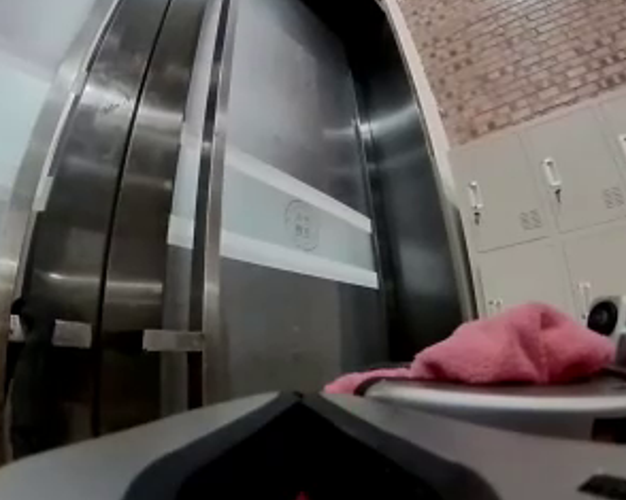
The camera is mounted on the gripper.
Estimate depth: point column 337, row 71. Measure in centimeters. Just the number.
118.3
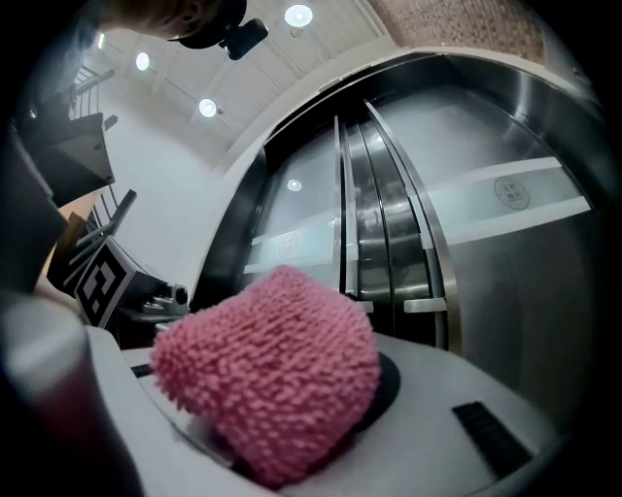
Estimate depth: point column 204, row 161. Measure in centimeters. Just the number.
344.1
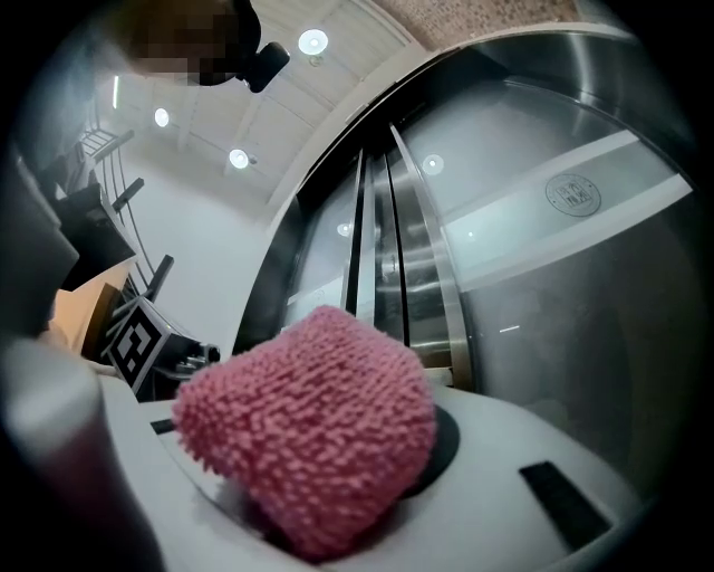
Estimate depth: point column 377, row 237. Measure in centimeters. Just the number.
55.6
